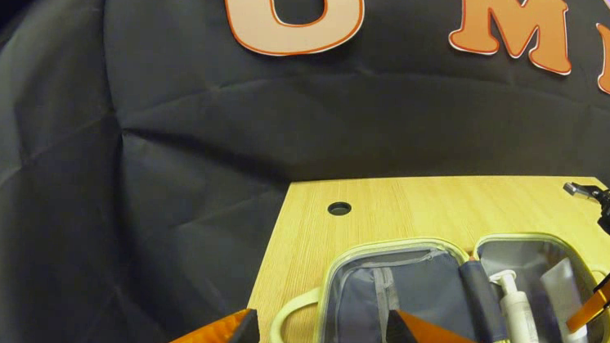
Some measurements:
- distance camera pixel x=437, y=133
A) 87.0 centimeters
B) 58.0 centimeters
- B)
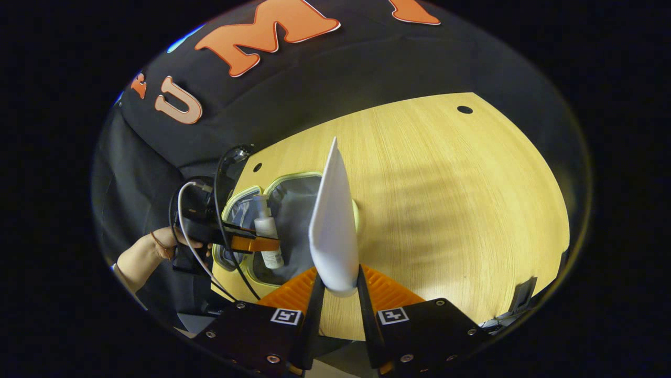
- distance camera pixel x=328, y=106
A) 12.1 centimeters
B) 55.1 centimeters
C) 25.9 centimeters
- B)
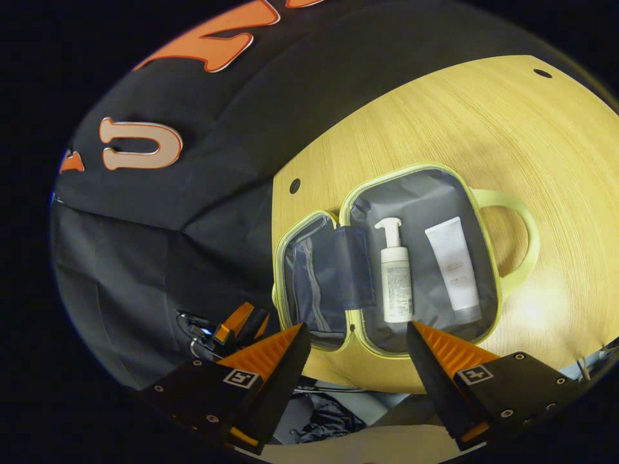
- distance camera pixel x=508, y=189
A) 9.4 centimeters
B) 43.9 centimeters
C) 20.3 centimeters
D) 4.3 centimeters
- C)
